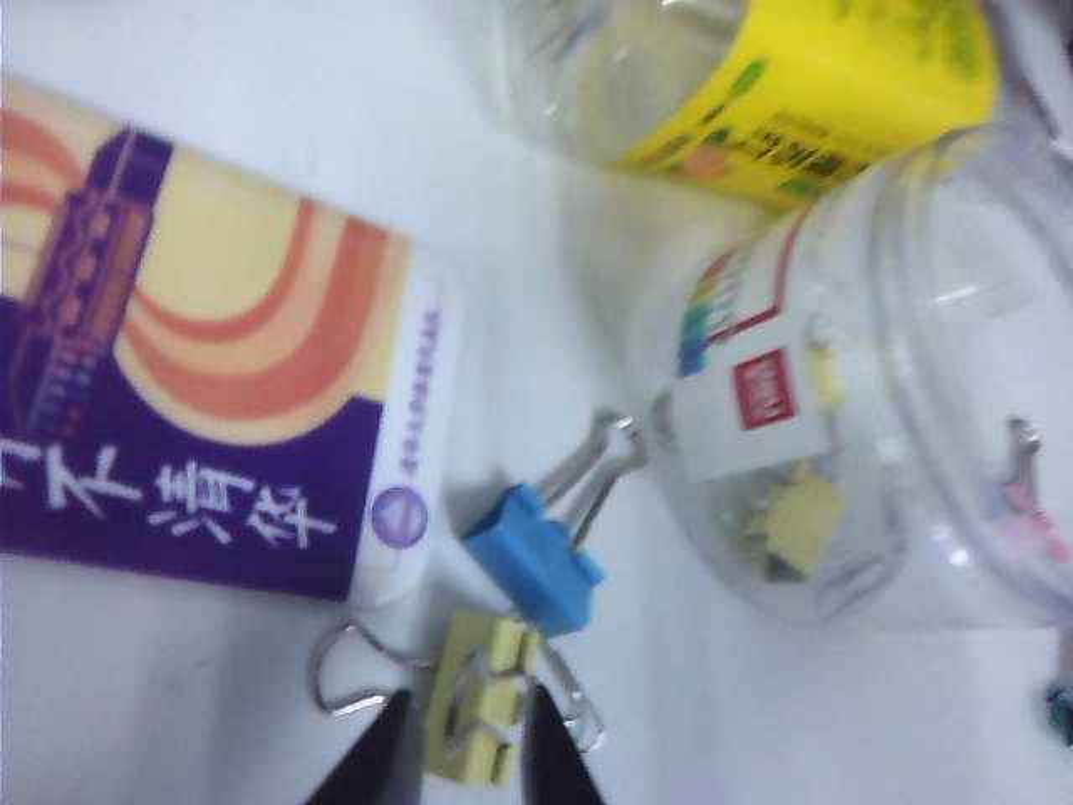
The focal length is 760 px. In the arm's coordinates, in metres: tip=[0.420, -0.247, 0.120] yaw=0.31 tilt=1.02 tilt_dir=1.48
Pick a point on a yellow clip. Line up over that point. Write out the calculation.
Yellow clip: at (476, 700)
Where the gripper would land: (367, 710)
Offset right in the image ≈ 0.012 m
Offset up in the image ≈ 0.001 m
Image right, in the arm's axes = (cos(yaw), sin(yaw)) = (cos(0.31), sin(0.31)) = (0.952, 0.305)
Image up, in the arm's axes = (-sin(yaw), cos(yaw)) = (-0.305, 0.952)
Move = offset right · image right + offset up · image up = 0.012 · (0.952, 0.305) + 0.001 · (-0.305, 0.952) = (0.011, 0.005) m
Target = tip + move = (0.420, -0.247) + (0.011, 0.005) = (0.431, -0.242) m
Distance to move = √(0.011² + 0.005²) = 0.012 m
Already lined up (within 0.02 m)? 0.012 < 0.02, so yes
